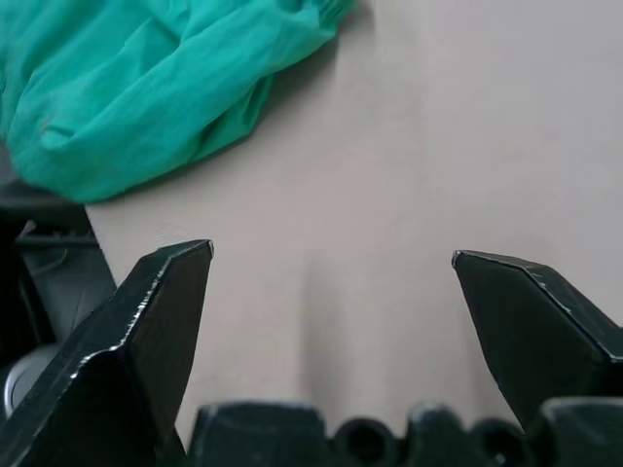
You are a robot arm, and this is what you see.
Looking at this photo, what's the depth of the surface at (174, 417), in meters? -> The distance between the lens and the surface at (174, 417) is 0.069 m.
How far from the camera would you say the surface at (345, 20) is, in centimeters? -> In this image, the depth of the surface at (345, 20) is roughly 22.8 cm.
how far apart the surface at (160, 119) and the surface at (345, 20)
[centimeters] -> The Euclidean distance from the surface at (160, 119) to the surface at (345, 20) measures 12.5 cm.
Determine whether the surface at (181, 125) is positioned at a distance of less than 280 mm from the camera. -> Yes.
